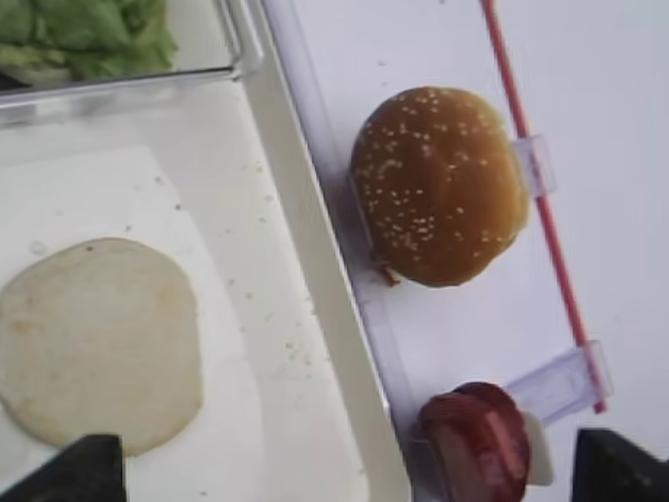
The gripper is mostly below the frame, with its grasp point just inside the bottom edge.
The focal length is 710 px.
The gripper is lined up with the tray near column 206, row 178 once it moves 6.3 cm left and 0.9 cm up.
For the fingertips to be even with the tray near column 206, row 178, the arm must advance 23.0 cm.
